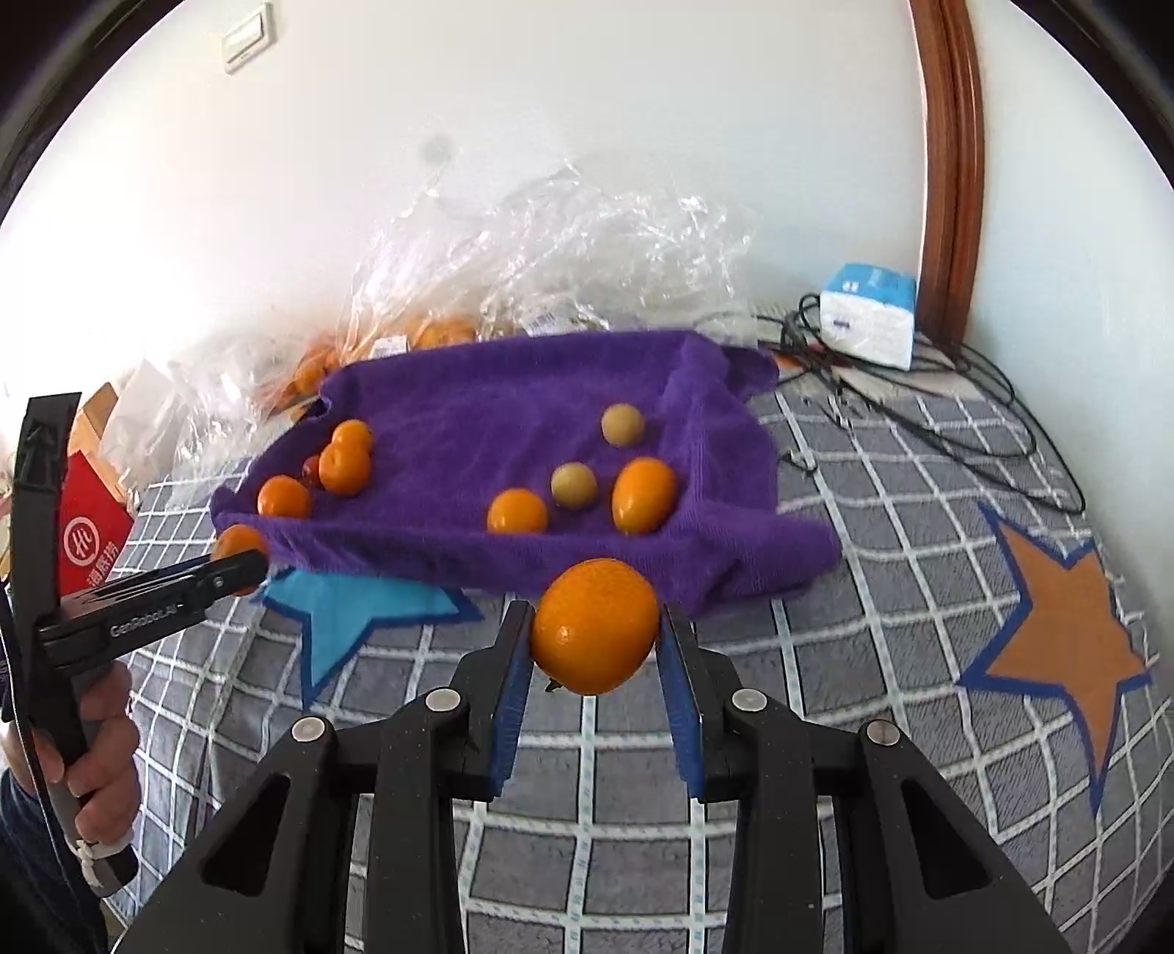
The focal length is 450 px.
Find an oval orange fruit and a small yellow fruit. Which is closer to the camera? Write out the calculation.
Oval orange fruit: pixel (596, 621), depth: about 10.3 cm
Small yellow fruit: pixel (572, 485), depth: about 24.0 cm
Depths: 10.3 < 24.0
Answer: oval orange fruit
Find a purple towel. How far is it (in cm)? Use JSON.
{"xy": [467, 422], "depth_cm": 32.8}
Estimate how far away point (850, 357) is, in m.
0.342
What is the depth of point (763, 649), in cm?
17.8
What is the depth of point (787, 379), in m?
0.317
